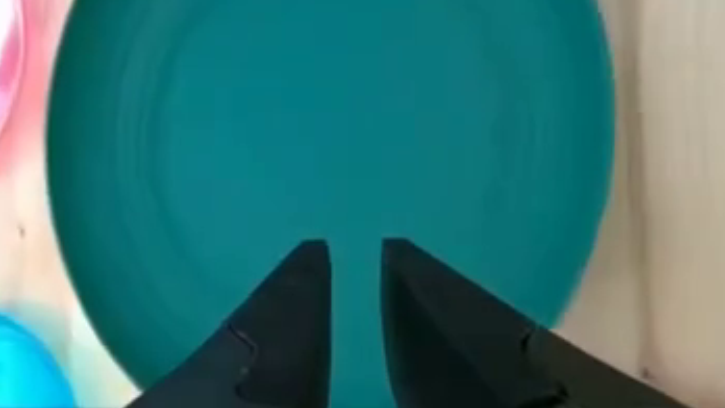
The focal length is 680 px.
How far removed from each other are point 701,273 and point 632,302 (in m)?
0.025

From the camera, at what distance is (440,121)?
268 mm

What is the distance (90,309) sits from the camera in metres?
0.299

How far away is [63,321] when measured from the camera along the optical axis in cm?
37.4

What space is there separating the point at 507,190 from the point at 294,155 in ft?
0.306

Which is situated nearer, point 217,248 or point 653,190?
point 653,190

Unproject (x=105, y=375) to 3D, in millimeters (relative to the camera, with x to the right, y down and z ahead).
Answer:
(-141, 94, 361)

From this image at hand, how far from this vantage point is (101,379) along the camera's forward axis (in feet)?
1.190

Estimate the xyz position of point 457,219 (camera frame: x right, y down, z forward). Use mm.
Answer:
(35, 6, 265)

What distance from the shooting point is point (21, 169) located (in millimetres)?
386

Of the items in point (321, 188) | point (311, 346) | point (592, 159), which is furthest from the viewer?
point (321, 188)

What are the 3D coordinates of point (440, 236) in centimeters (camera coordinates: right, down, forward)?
(2.9, 1.2, 26.8)

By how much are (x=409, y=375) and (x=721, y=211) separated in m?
0.195

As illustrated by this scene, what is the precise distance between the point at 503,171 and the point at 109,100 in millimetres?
188

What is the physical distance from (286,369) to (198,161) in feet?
0.857

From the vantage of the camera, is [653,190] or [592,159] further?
[653,190]

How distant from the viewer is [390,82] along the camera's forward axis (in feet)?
0.907

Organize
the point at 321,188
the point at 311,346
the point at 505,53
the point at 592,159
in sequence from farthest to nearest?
the point at 321,188
the point at 505,53
the point at 592,159
the point at 311,346

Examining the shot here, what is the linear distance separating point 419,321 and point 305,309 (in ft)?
0.048

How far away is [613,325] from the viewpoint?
0.259 meters

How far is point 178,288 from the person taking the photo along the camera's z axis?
1.017ft

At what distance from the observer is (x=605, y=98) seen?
0.220 m
